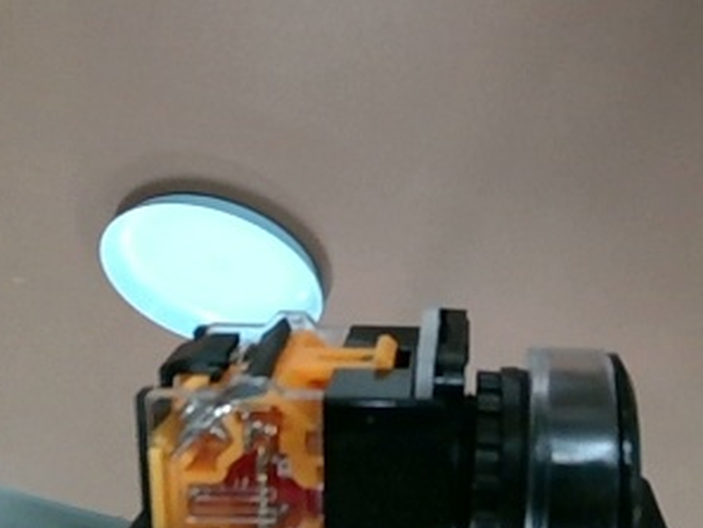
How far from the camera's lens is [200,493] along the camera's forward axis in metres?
0.128

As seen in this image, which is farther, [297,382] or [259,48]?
[259,48]

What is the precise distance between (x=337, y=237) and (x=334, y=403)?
0.623 meters

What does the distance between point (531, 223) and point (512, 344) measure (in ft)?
0.526

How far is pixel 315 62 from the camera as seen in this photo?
0.608 meters

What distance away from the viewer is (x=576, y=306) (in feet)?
2.441

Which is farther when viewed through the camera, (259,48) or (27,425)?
(27,425)

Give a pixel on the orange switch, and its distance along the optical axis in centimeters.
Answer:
(311, 469), 12.5 centimeters

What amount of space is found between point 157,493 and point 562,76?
1.610ft

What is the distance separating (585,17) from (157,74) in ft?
0.988

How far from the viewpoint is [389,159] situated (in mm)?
663

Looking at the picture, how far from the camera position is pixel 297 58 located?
0.609 metres

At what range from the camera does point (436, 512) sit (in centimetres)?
12.4

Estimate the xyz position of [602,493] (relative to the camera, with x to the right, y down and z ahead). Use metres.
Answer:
(0.034, 0.031, 0.124)

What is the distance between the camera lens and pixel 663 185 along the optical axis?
62.0 cm

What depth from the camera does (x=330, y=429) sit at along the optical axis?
0.402 ft

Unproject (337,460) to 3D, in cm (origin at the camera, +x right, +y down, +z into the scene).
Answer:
(-0.2, 2.5, 12.3)
